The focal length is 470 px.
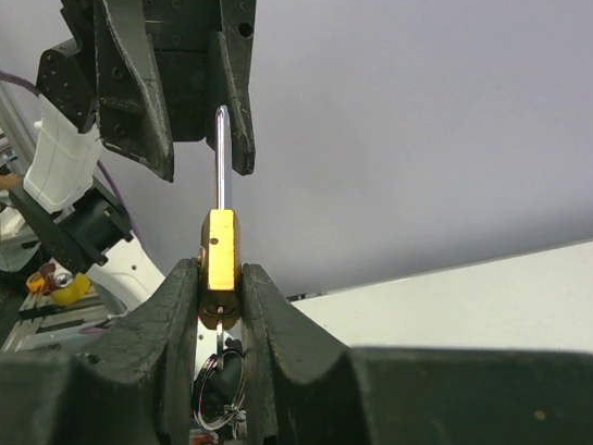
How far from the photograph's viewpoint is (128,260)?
556 millimetres

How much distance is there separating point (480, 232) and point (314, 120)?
1.206 ft

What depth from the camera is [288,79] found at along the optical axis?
0.695 m

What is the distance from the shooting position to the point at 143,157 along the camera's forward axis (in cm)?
21.8

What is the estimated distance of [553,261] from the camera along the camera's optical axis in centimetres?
82.4

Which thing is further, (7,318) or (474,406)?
(7,318)

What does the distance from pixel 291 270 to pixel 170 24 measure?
68.5 centimetres

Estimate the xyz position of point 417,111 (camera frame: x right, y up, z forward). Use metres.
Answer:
(0.179, 0.168, 0.741)

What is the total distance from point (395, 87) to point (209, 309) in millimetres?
651

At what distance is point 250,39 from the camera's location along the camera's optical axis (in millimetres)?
238

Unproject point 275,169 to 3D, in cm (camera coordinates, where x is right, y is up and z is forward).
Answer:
(-3.6, 8.7, 77.6)

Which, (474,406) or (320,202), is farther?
(320,202)

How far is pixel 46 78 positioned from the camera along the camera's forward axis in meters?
0.354

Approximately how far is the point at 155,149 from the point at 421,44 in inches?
22.86

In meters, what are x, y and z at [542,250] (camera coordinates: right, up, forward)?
(0.404, -0.046, 0.848)

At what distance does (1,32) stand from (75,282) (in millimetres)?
574

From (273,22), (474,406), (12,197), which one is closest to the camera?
(474,406)

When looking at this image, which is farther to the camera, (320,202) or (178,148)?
(320,202)

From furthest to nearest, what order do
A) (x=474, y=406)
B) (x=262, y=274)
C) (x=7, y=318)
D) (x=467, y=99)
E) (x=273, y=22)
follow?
(x=7, y=318)
(x=467, y=99)
(x=273, y=22)
(x=262, y=274)
(x=474, y=406)

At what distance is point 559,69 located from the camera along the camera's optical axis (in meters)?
0.725

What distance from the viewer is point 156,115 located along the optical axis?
19.8 centimetres

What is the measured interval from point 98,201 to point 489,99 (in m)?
0.579

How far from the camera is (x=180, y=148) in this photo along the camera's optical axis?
0.739 meters
